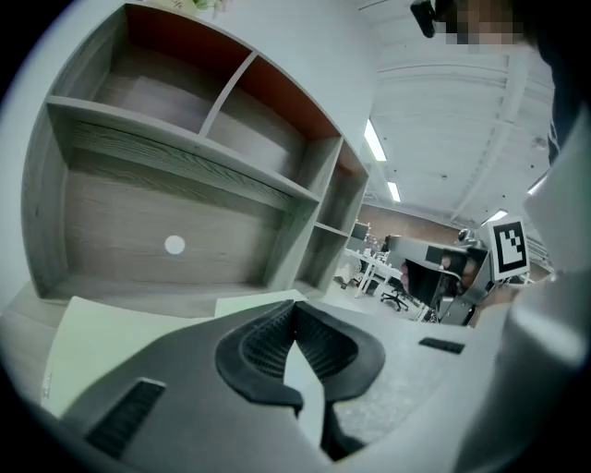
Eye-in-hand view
Say the depth of the spot at pixel <218, 252>. -> 37 cm.
Need the farther of the spot at pixel <286, 156> and the spot at pixel <282, 224> from the camera. -> The spot at pixel <282, 224>.
Give me the depth of the spot at pixel <398, 228>. -> 421 cm.
How distant is the spot at pixel <401, 138> from the spot at pixel <282, 224>? -> 277 cm.
What's the range from the camera to the spot at pixel <404, 137>? -> 168 cm.
Let me know the depth of the spot at pixel <401, 138>. -> 174 cm.
Distance of the spot at pixel <235, 180> from the lens? -> 32 cm.
